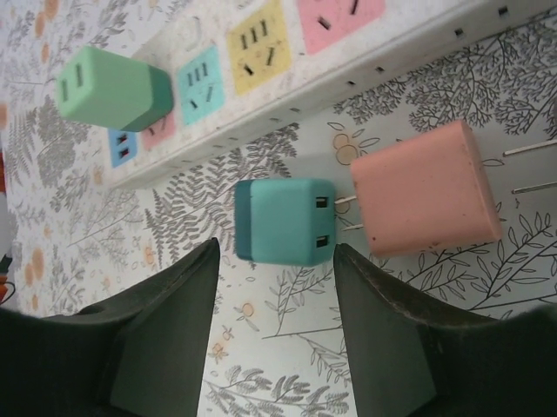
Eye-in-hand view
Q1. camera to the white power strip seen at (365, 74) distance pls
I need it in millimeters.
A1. Depth: 137 mm.

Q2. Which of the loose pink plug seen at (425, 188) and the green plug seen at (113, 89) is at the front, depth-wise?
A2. The loose pink plug is the nearer one.

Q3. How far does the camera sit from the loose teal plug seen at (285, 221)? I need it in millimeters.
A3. Its depth is about 154 mm.

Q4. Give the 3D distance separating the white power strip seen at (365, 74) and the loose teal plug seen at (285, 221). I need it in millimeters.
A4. About 70 mm, straight-line.

